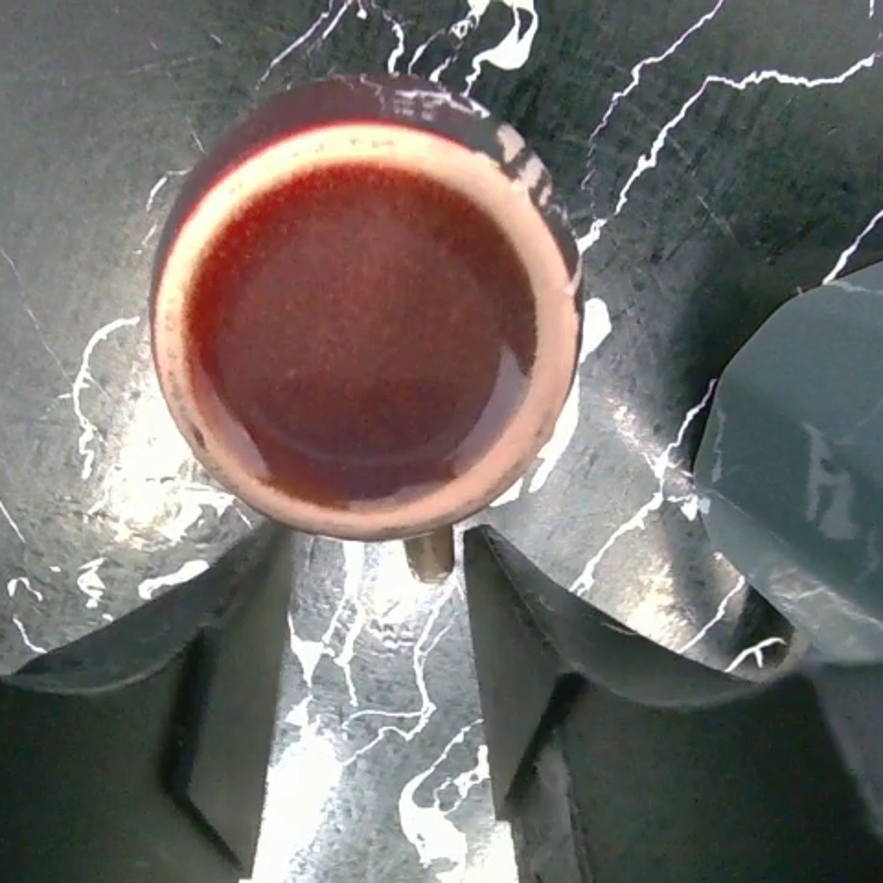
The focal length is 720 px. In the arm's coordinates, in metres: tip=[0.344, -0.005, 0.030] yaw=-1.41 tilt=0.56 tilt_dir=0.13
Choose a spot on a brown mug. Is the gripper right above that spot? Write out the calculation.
Brown mug: pixel (370, 313)
Spot straight below the gripper: (379, 503)
Error right in the picture ≈ -0.002 m
Error up in the picture ≈ 0.055 m
Picture right, in the arm's axes = (cos(yaw), sin(yaw)) = (cos(-1.41), sin(-1.41)) = (0.160, -0.987)
Picture up, in the arm's axes = (-sin(yaw), cos(yaw)) = (0.987, 0.160)
Move = error right × picture right + error up × picture up = -0.002 × (0.160, -0.987) + 0.055 × (0.987, 0.160) = (0.054, 0.011) m
Goal = tip + move = (0.344, -0.005) + (0.054, 0.011) = (0.398, 0.006) m
Length of the move = √(0.054² + 0.011²) = 0.055 m
Lined up (within 0.02 m)? 0.055 ≥ 0.02, so no
